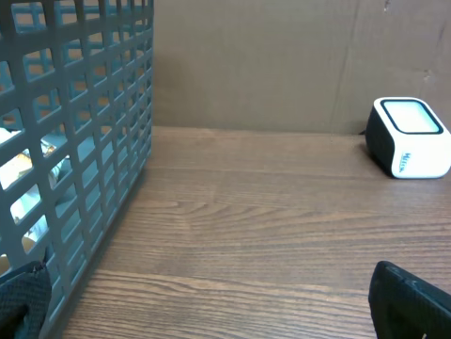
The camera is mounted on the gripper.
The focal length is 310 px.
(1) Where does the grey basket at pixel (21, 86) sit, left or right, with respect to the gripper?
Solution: left
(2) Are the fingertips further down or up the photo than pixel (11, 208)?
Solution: down
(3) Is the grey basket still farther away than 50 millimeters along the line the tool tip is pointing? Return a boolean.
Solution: true
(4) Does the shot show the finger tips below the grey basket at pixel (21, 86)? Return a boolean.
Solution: true
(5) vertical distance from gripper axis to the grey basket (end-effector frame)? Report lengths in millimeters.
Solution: up: 45
